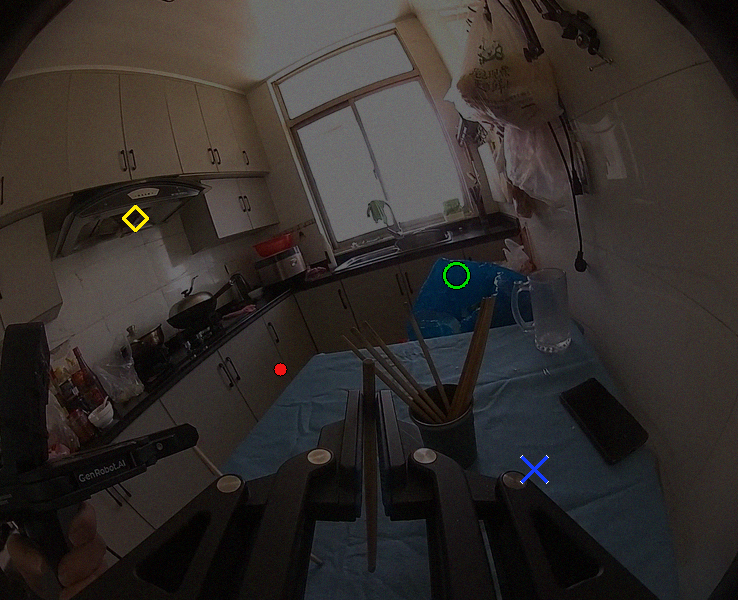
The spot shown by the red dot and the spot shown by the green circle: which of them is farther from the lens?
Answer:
Looks like the spot shown by the red dot.
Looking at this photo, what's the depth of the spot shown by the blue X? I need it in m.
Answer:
0.278 m, roughly.
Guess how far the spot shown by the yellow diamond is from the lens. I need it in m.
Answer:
The spot shown by the yellow diamond sits about 1.102 m away.
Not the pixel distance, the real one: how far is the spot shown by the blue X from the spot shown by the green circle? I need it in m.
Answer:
roughly 0.706 m
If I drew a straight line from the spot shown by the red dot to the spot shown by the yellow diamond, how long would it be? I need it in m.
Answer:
Somewhere around 1.206 m.
